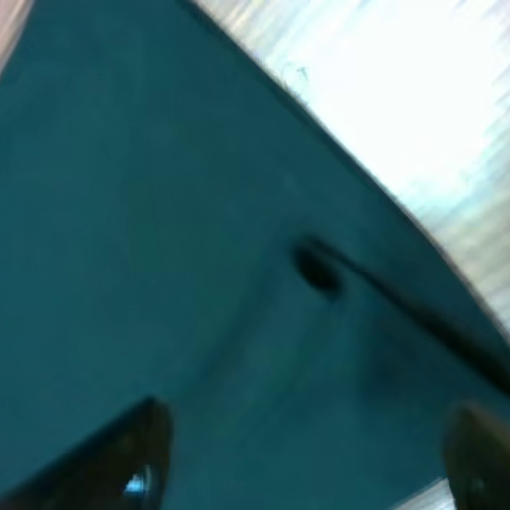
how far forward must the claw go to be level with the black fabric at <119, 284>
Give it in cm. about 14.8 cm
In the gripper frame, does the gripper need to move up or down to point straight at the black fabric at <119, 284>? down
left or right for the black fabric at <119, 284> left
